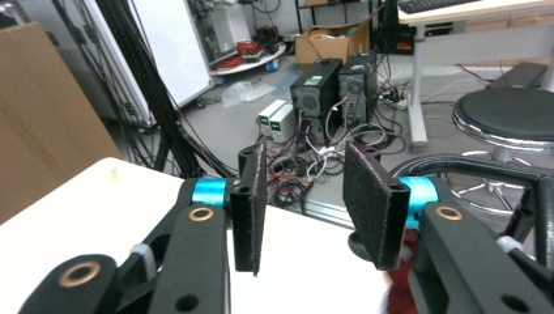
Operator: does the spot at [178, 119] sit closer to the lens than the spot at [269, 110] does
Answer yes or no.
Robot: yes
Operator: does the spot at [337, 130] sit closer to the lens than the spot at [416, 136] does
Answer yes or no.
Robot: no
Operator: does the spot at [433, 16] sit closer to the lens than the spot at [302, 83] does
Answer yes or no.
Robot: yes
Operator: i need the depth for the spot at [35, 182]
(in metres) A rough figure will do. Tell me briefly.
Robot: That's 1.5 m.
